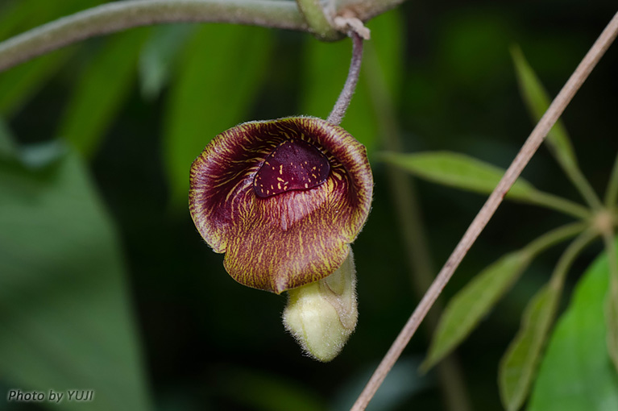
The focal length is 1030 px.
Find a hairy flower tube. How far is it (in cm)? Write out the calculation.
Location: (281, 199)
Edge pixels: (197, 228), (370, 170)
Size in pixels = sqrt((370 - 197)^2 + (228 - 170)^2) = 182 px
Physical size ≈ 2.7 cm
Depth = focal length * physical size / size in pixels = 1030 * 2.7 / 182 = 15.3 cm
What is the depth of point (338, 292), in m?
0.157
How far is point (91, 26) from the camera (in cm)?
17.6
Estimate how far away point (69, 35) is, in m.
0.177
